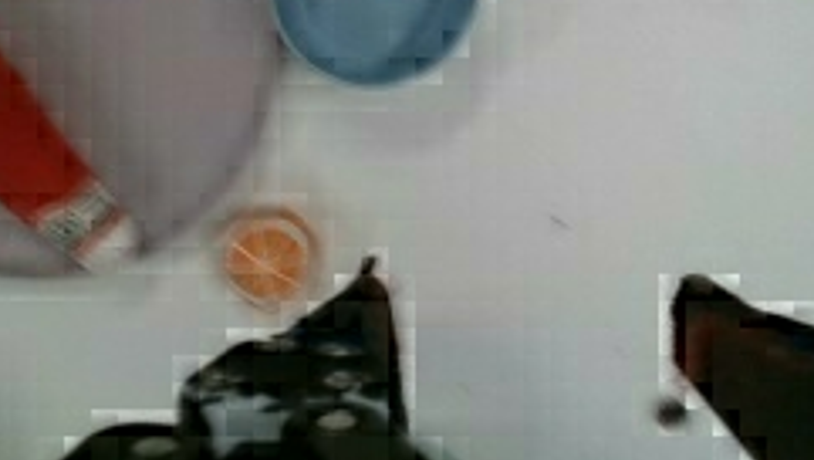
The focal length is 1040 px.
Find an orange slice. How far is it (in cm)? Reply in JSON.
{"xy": [268, 255], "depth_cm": 59.0}
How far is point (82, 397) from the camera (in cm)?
59.1
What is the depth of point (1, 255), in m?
0.581
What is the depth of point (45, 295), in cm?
59.3
